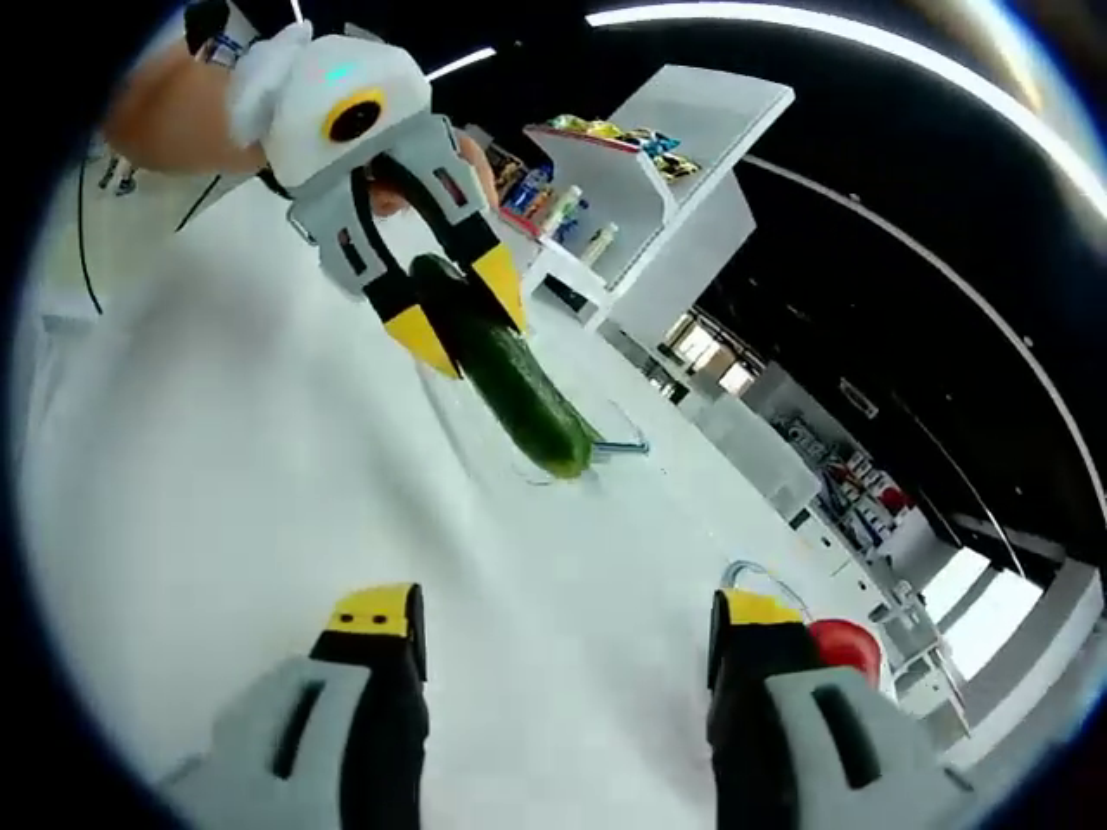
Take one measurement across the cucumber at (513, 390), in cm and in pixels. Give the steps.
True size: about 3.0 cm
Edges: (492, 407), (541, 370)
Size in the image = sqrt((541 - 492)^2 + (407 - 370)^2) = 61 px
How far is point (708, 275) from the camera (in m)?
3.241
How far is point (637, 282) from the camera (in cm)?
276.5
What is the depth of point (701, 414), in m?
1.130
